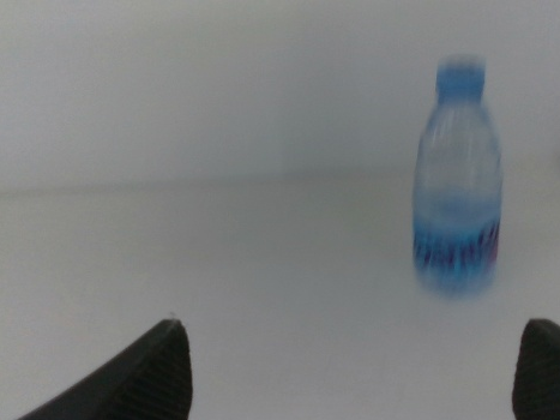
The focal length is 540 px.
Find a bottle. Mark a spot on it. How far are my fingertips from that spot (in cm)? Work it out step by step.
Where the fingertips would meet: pixel (349, 365), depth ≈ 11.9 cm
Bottle: pixel (458, 172), depth ≈ 37.6 cm
Ahead = object depth − fingertip depth = 37.6 − 11.9 = 25.7 cm
Right of the fingertips ≈ 9.2 cm
Down from the fingertips ≈ -6.4 cm
Straight-line distance = √(ahead² + right² + down²) = √(25.7² + 9.2² + (-6.4)²) = 28.0 cm
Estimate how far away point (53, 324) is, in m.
0.429
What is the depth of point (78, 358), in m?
0.390
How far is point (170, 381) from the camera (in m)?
0.106
